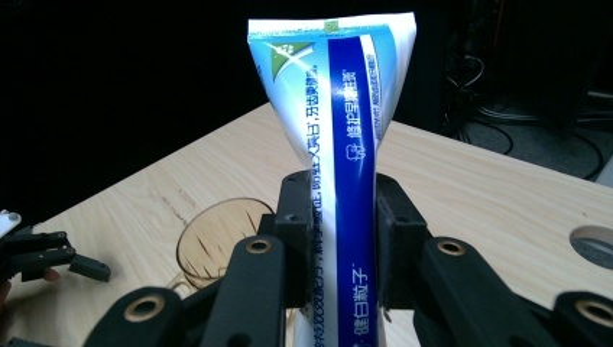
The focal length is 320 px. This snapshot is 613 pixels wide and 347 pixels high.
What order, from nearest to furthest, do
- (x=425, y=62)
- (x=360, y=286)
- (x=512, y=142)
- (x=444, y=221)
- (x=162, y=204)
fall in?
1. (x=360, y=286)
2. (x=444, y=221)
3. (x=162, y=204)
4. (x=425, y=62)
5. (x=512, y=142)

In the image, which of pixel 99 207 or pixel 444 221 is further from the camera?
pixel 99 207

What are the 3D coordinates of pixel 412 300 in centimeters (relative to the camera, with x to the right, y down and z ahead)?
(2.5, 3.0, 7.3)

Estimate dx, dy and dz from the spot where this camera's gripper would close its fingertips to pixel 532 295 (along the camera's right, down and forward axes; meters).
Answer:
(0.175, 0.093, 0.140)

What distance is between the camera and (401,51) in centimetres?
8.9

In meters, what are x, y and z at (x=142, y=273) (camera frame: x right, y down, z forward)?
(-0.184, 0.113, 0.351)

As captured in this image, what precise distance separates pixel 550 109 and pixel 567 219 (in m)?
1.282

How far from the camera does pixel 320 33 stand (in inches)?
3.47

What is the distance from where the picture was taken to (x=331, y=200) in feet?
0.271

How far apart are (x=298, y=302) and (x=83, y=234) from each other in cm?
46.6

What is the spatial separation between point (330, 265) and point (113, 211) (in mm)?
471

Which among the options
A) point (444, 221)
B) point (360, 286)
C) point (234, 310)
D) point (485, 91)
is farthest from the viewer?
point (485, 91)

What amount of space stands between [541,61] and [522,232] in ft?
4.422

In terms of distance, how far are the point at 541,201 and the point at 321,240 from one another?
13.27 inches

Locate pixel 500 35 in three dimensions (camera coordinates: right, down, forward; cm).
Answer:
(91.7, -64.9, 146.7)

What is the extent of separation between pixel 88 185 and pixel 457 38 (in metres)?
1.472

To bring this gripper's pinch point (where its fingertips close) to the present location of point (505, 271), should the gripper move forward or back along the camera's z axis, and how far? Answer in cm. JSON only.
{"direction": "forward", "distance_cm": 16.0}

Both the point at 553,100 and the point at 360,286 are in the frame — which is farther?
the point at 553,100

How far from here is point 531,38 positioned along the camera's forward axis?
1312mm

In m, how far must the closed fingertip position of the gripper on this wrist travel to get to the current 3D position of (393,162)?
0.322

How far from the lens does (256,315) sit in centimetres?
5.0

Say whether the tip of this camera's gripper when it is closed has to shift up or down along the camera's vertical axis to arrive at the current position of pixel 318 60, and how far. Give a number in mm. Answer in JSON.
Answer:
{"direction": "up", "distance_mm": 37}

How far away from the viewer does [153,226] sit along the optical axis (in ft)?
1.345

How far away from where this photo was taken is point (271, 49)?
3.45 inches

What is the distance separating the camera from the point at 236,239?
27.4 centimetres

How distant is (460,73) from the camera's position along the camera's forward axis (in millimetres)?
1411

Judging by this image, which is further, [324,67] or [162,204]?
[162,204]
